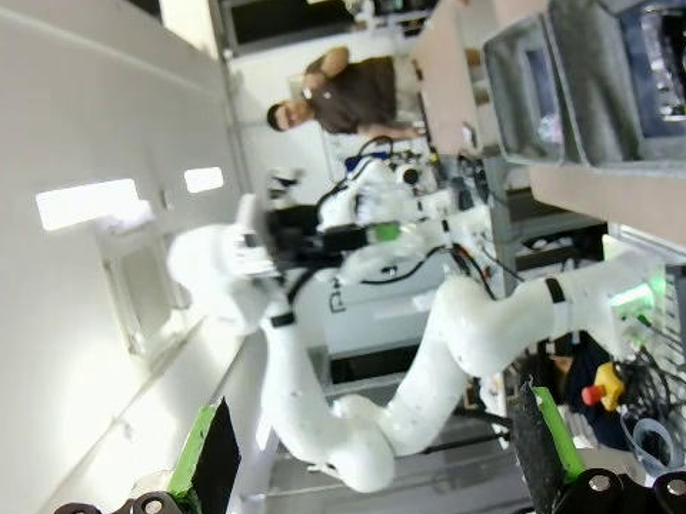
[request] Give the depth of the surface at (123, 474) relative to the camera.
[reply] Its depth is about 2236 mm.
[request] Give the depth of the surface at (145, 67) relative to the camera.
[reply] Its depth is about 3480 mm.
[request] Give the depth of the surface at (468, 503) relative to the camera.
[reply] Its depth is about 3235 mm.
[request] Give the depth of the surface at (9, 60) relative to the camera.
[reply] Its depth is about 1949 mm.
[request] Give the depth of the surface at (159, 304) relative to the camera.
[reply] Its depth is about 3089 mm.
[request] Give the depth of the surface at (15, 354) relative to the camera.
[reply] Its depth is about 1751 mm.
